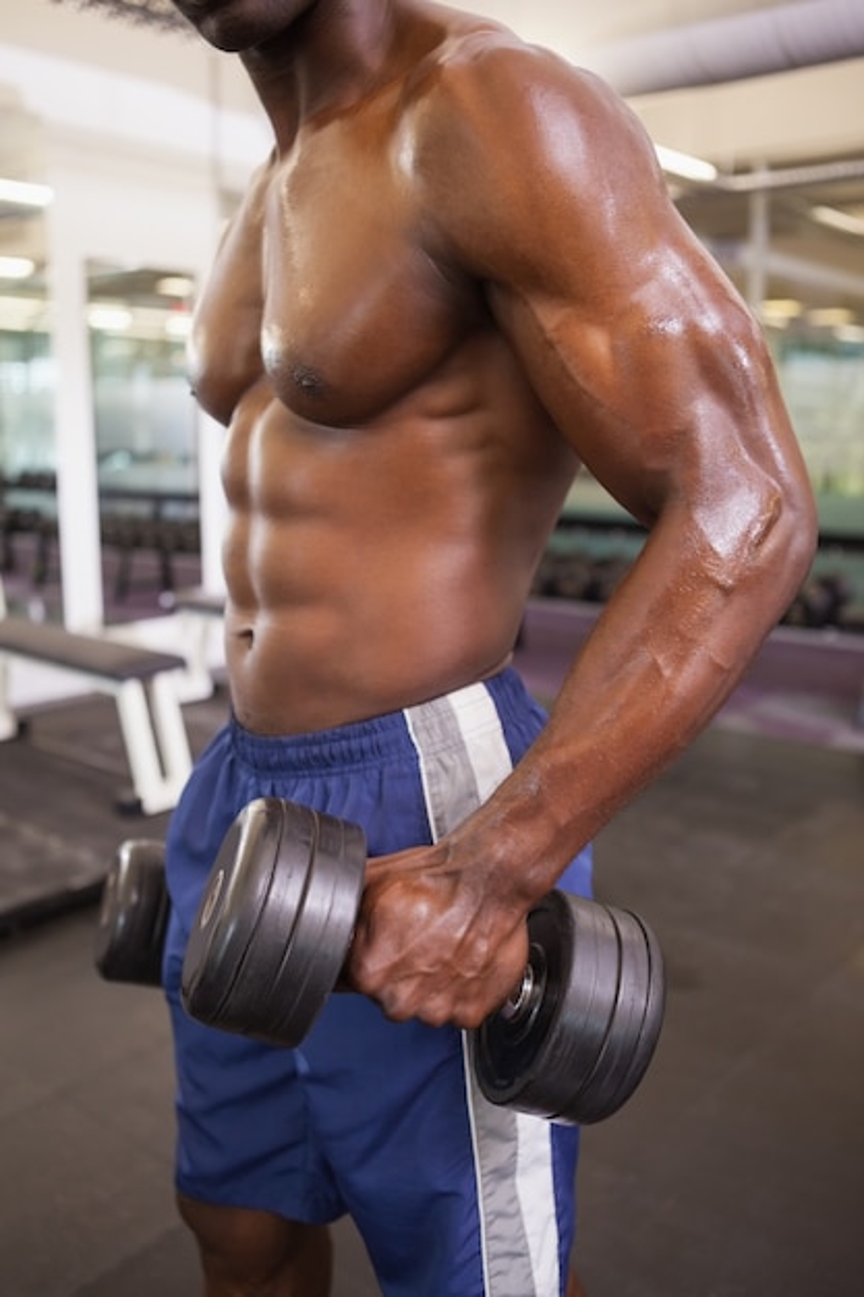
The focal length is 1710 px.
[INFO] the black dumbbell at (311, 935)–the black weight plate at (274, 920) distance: 1.0 inches
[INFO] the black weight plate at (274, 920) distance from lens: 37.8 inches
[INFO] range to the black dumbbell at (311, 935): 37.4 inches
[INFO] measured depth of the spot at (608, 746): 37.6 inches
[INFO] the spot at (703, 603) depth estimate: 37.2 inches
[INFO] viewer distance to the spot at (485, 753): 45.5 inches
